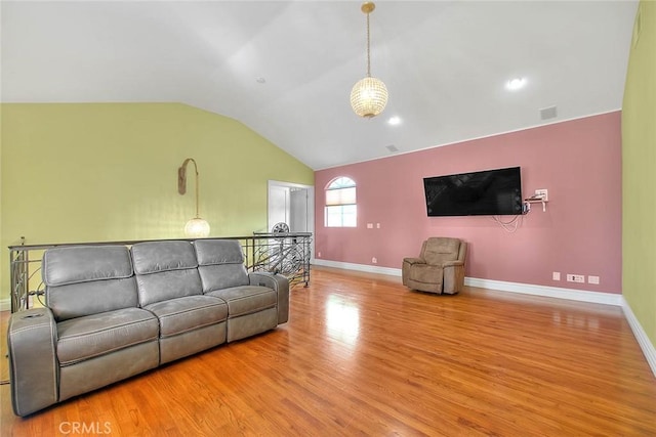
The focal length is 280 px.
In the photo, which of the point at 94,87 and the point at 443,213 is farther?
the point at 443,213

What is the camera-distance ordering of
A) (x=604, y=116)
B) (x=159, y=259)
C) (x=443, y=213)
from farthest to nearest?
(x=443, y=213), (x=604, y=116), (x=159, y=259)

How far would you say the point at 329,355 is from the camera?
8.49ft

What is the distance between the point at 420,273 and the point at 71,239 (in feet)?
18.9

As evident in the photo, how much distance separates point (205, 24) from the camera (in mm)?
3355

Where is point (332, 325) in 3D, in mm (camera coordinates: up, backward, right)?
(-1276, -3326, 55)

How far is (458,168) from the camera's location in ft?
18.0

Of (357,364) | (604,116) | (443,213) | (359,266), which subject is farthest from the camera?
(359,266)

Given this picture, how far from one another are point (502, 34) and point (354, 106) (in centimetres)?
205

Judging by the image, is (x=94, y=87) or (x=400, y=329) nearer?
(x=400, y=329)

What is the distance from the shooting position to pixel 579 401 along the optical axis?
189 centimetres

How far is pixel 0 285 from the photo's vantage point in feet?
13.1

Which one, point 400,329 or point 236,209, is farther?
point 236,209

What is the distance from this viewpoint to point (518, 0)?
9.53 ft

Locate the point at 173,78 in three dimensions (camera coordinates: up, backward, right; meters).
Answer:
(2.27, -4.54, -2.49)

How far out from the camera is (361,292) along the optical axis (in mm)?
4914

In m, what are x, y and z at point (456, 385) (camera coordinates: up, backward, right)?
(-1.25, -2.10, 0.96)

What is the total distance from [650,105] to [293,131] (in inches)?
219

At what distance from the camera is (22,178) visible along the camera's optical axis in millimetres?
4117

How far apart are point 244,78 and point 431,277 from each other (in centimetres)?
462

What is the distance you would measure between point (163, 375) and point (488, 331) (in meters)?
3.27

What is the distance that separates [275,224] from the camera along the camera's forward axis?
7.31m

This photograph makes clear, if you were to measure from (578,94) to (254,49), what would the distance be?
15.0 ft
